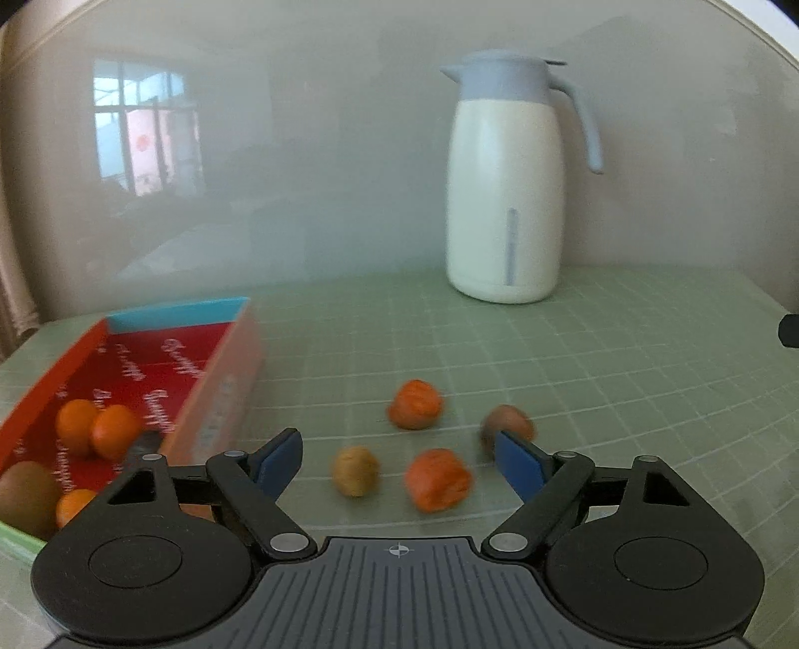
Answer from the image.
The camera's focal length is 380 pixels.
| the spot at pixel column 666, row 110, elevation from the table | 25.7 centimetres. |
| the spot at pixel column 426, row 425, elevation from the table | 0.0 centimetres. |
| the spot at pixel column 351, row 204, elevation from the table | 9.2 centimetres. |
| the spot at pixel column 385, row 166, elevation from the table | 13.7 centimetres. |
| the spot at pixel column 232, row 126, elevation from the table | 22.1 centimetres. |
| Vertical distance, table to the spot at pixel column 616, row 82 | 27.9 centimetres. |
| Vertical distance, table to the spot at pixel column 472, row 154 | 15.5 centimetres. |
